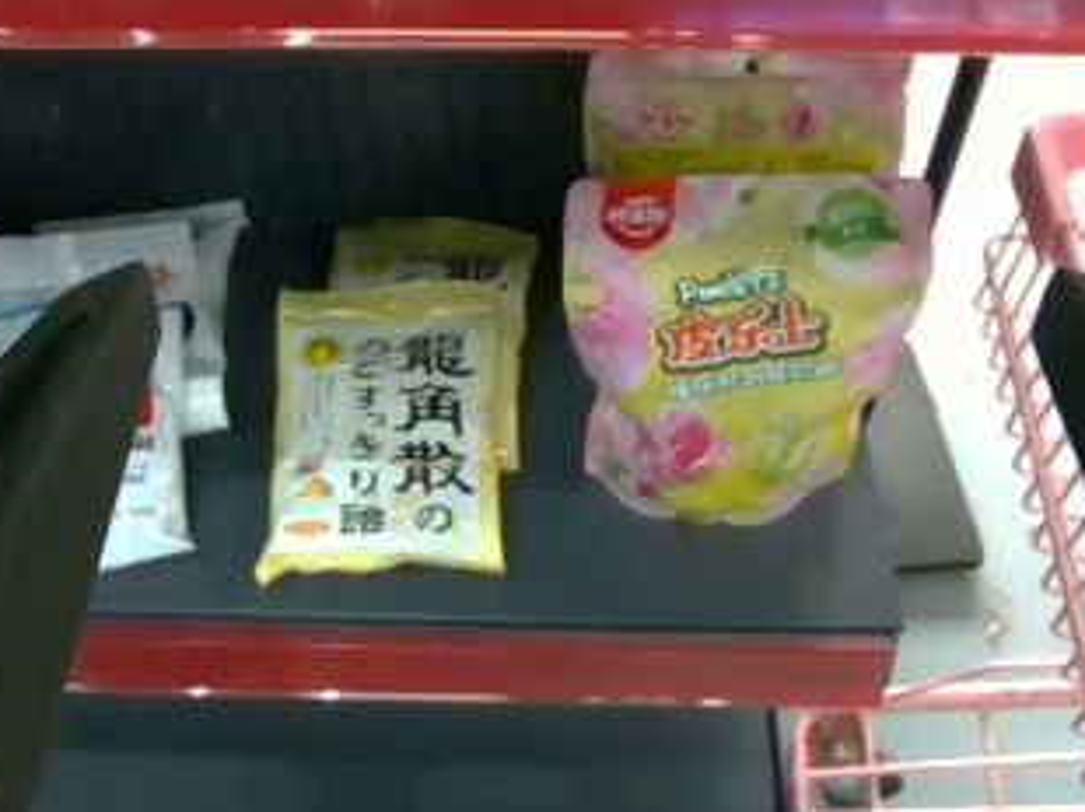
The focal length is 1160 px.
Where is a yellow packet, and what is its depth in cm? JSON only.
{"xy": [386, 355], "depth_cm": 66.6}
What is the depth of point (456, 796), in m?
0.931
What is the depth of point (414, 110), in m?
0.705
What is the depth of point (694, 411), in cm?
56.7
